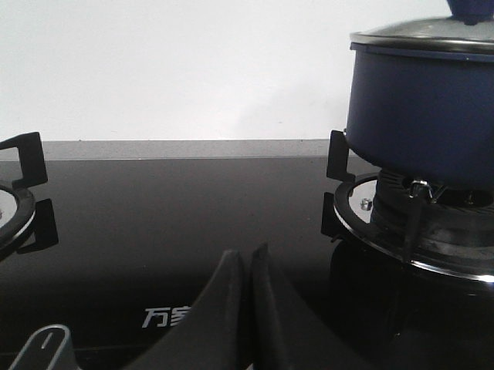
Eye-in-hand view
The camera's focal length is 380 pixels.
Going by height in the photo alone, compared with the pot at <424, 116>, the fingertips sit lower.
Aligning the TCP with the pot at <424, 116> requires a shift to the right.
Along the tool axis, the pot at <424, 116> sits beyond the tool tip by 0.14 metres.
